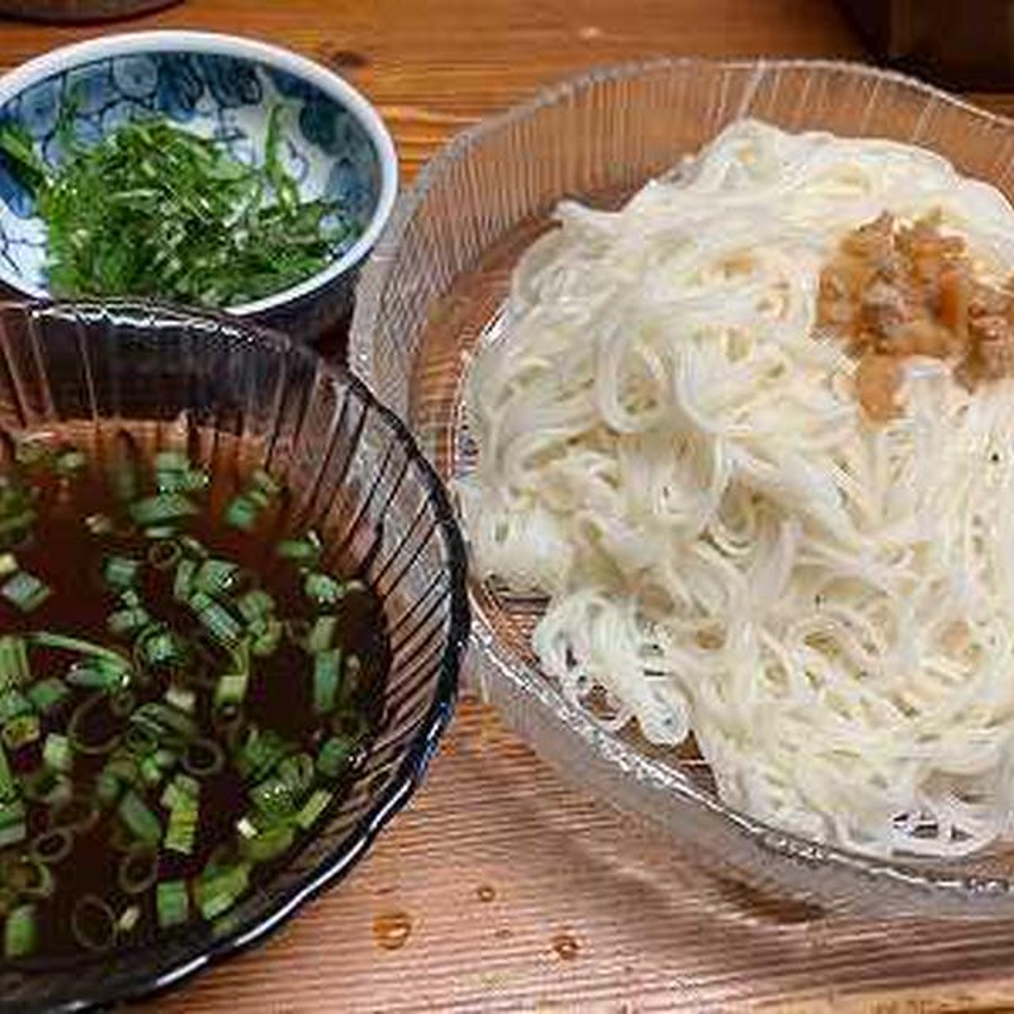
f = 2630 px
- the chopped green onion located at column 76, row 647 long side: 21 millimetres
